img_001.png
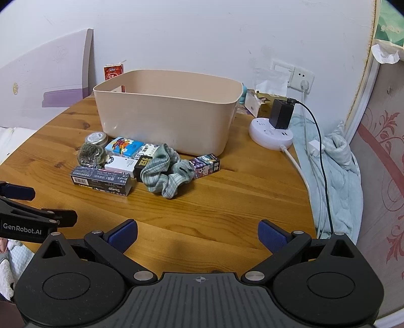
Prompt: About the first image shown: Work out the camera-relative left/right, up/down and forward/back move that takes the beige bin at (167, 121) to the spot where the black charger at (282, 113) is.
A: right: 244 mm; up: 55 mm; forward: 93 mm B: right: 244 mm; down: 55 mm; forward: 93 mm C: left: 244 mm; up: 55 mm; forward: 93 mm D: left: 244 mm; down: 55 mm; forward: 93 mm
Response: A

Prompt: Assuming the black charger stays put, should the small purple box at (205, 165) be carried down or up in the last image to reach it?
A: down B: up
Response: B

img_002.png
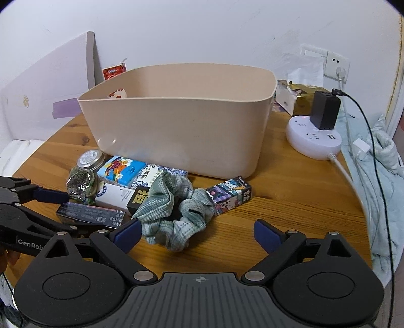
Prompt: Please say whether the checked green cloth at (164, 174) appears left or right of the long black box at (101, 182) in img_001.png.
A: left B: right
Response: B

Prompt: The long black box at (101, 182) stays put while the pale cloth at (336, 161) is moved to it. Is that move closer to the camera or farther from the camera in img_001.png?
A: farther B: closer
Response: B

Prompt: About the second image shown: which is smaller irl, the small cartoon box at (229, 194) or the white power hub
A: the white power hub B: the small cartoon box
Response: B

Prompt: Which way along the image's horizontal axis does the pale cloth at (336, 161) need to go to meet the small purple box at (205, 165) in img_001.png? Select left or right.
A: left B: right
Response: A

